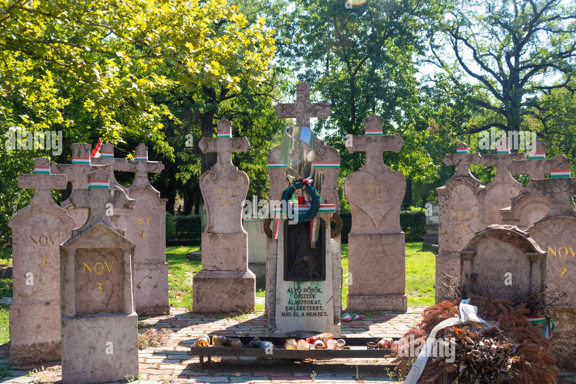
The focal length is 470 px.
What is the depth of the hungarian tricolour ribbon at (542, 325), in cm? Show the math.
Edge pixels: (529, 316), (550, 337)
Real span: about 33.5 cm
Apparent span = sqrt((550 - 529)^2 + (337 - 316)^2) = 30 px
Distance = focal length * real span / apparent span = 470 * 33.5 / 30 = 524.8 cm
